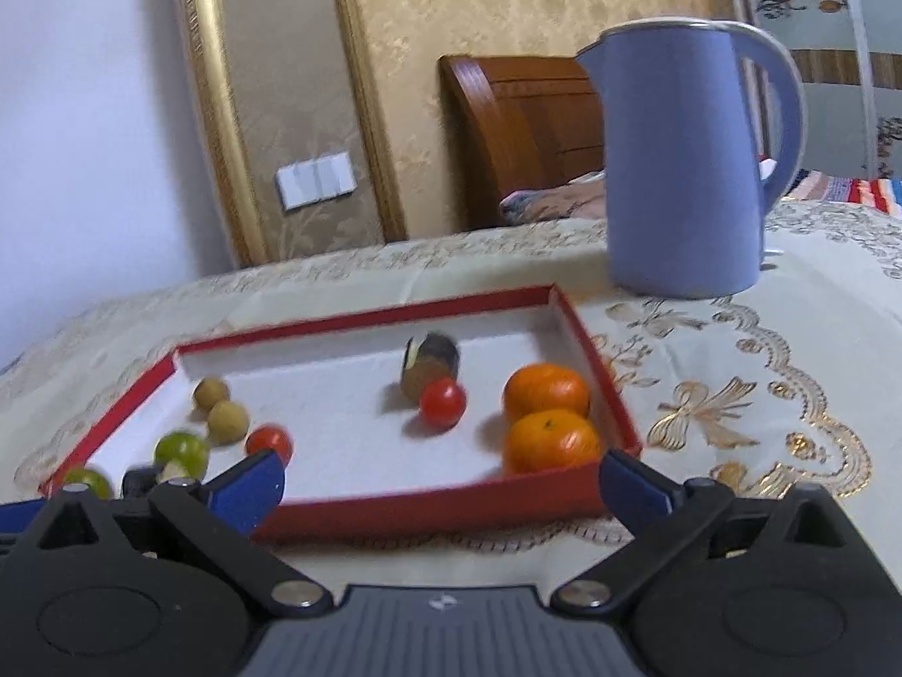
Suppose the tall lilac kettle was accidentally set down in the red cherry tomato located at 442,404's spot. To return it, should it go right or left in this view?

Right.

If a function returns true when its first argument is farther from the camera, does `check(the orange located at 544,440, the tall lilac kettle)` return true?

No.

Sliding the tall lilac kettle straight sideways out of the frame, which way is the longer trip, left or right?

Left.

